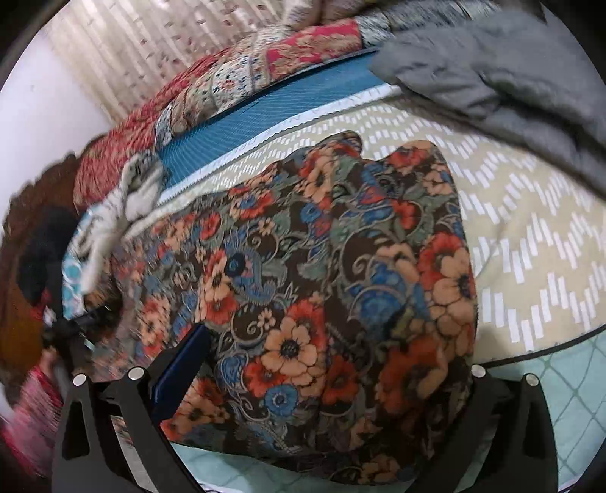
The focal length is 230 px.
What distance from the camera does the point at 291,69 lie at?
416 millimetres

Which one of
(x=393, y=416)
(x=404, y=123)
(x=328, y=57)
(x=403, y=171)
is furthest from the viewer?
(x=328, y=57)

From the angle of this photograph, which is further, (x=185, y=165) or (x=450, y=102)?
(x=185, y=165)

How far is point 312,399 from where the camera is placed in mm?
78

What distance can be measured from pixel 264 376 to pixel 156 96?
1.295m

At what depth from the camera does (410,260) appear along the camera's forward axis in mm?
80

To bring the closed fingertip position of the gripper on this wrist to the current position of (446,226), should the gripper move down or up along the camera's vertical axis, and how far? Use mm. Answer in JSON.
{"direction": "up", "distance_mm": 48}

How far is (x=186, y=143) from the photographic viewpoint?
56.1 cm

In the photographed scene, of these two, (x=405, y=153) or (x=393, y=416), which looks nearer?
(x=393, y=416)

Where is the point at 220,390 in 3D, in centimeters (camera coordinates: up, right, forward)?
(-6.8, -4.2, 9.6)

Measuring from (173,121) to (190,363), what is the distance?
0.767 m

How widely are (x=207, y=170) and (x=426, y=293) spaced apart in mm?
389

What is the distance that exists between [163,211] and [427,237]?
426 millimetres

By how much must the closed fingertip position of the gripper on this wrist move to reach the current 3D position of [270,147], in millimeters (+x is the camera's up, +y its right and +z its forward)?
(174, -45, 144)

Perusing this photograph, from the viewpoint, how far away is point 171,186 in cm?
43.0

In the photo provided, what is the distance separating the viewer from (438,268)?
80 mm

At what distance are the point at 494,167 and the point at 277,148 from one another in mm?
233

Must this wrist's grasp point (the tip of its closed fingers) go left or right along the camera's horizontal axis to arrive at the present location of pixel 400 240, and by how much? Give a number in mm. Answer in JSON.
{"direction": "right", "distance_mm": 36}

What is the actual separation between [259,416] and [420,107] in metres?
0.274

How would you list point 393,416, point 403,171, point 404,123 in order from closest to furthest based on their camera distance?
point 393,416, point 403,171, point 404,123

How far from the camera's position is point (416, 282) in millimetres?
75

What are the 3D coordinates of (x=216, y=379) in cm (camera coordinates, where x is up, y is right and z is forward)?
(-6.3, -4.4, 9.9)

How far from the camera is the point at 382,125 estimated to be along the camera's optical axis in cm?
18.8

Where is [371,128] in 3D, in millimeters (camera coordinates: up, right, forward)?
(121, 64, 193)

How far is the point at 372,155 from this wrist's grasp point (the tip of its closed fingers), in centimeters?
13.4

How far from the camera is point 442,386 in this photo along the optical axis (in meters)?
0.058

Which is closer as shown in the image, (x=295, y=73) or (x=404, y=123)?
(x=404, y=123)
